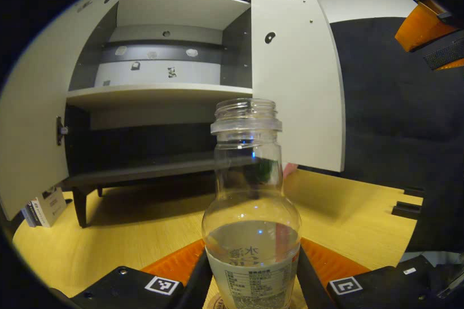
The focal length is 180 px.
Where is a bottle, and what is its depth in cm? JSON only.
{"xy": [251, 219], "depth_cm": 9.1}
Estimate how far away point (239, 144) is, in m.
0.091
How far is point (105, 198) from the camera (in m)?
0.426
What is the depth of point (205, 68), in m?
0.603
